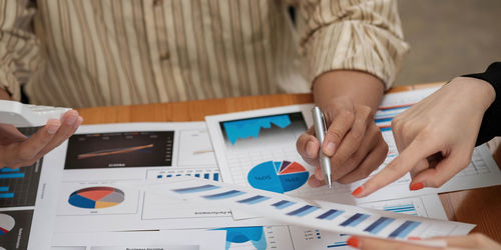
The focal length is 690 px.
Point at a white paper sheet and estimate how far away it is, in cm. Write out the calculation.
Position in the image: (309, 210)
Edges: (146, 186), (465, 234)
Size in pixels = sqrt((465 - 146)^2 + (234 - 186)^2) = 323 px
Actual size: about 32.4 cm
Distance from the camera = focal length * actual size / size in pixels = 690 * 32.4 / 323 = 69.2 cm
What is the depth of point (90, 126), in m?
0.89
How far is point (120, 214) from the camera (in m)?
0.78
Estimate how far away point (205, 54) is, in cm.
102.8
